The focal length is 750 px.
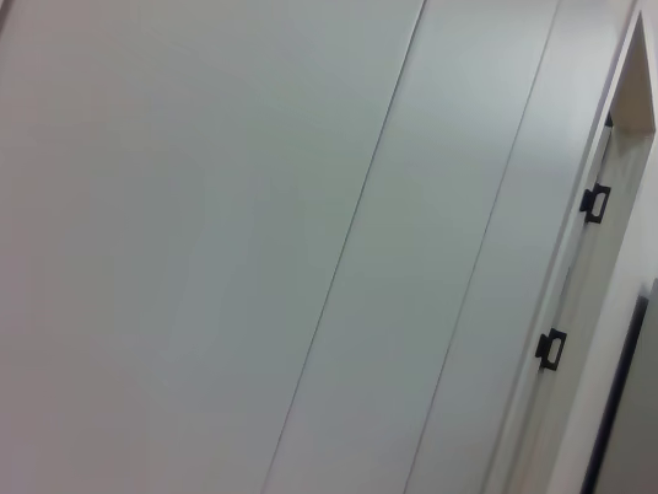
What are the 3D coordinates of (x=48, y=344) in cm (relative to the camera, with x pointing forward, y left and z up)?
(40.4, 15.1, -5.3)

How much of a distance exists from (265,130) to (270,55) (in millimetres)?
51

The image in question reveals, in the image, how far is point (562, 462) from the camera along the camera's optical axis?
2419 millimetres

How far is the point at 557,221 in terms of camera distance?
4.606 feet

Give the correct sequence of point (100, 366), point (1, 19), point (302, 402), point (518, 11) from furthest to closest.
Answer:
1. point (518, 11)
2. point (302, 402)
3. point (100, 366)
4. point (1, 19)

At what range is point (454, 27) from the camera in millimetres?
767

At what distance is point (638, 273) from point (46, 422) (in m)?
2.741

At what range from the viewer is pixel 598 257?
2373 millimetres

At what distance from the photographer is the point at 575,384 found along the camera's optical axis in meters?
2.329

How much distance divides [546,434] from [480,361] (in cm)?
130.1

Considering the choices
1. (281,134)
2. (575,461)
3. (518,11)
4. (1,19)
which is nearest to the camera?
(1,19)

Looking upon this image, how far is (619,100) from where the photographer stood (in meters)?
2.131

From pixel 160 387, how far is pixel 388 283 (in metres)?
0.336

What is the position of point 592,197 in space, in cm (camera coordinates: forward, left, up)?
(241.5, -84.0, 15.9)

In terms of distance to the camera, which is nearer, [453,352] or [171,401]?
[171,401]

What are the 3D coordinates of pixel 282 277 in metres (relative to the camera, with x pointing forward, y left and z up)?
(0.587, 0.036, -0.024)

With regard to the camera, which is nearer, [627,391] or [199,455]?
[199,455]

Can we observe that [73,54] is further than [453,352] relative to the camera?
No

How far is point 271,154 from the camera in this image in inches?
21.09

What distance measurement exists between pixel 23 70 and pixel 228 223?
0.617ft

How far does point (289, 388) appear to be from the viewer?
641 millimetres

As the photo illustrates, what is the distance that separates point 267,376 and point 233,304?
91 mm

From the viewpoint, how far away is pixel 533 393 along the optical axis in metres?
2.367
